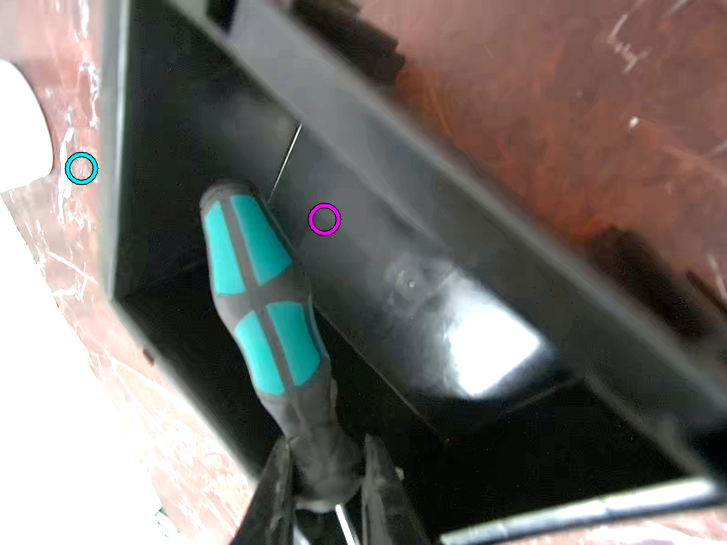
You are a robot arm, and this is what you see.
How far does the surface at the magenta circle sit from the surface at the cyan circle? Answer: Approx. 25.1cm
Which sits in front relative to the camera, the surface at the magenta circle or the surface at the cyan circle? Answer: The surface at the magenta circle
